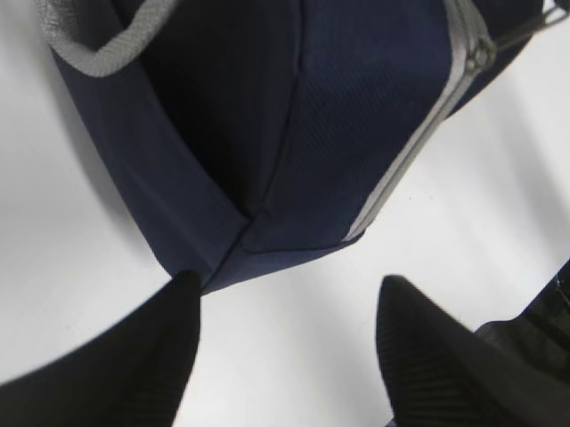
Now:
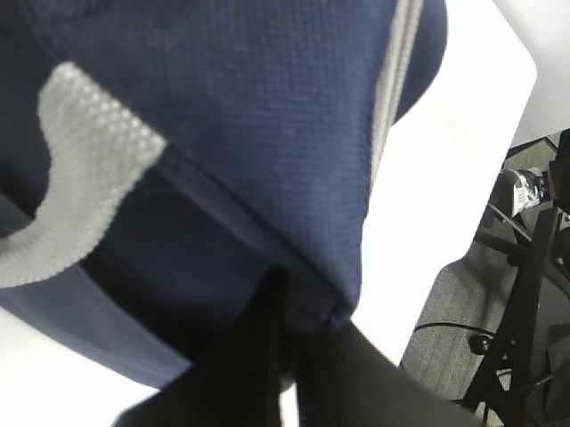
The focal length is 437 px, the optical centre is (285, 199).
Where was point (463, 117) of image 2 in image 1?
[557, 189]
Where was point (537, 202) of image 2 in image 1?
out of view
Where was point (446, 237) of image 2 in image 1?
[505, 294]
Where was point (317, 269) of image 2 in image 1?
moved
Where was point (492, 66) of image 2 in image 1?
out of view
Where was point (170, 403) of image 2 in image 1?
on the gripper
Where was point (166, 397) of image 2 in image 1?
on the gripper
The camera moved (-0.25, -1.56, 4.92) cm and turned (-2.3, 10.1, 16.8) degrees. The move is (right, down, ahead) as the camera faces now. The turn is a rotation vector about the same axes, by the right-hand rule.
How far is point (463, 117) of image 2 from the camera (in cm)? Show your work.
In image 1: (557, 189)
Lens distortion: small
Corrected for the turn = (557, 189) rotated by (2.3, -10.1, -16.8) degrees = (446, 112)
Disparity in x = 446 - 463 = -17 px
Pixels from centre = 446 - 285 = 161 px
Depth = (focal length * move right - pixels from centre * move ahead) / disparity = (437 * (-0.25) - 161 * 4.92) / (-17) = (-109.25 - 792.12) / (-17) = -901.37 / (-17) = 53.0 cm
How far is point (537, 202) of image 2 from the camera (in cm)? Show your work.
In image 1: out of view, so can't triangulate
Estimated depth ~ 176.2 cm
